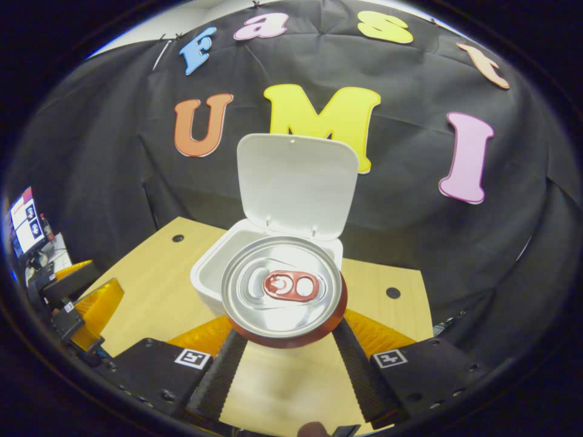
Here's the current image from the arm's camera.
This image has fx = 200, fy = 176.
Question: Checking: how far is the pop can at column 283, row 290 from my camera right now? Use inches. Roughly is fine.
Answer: 4

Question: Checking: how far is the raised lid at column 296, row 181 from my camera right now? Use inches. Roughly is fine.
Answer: 12

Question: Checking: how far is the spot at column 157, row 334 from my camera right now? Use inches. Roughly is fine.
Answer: 13

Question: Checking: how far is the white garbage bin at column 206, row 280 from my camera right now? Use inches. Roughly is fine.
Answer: 10

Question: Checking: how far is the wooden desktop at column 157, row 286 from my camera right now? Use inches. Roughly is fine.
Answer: 19

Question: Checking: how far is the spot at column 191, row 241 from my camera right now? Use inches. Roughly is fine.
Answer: 28

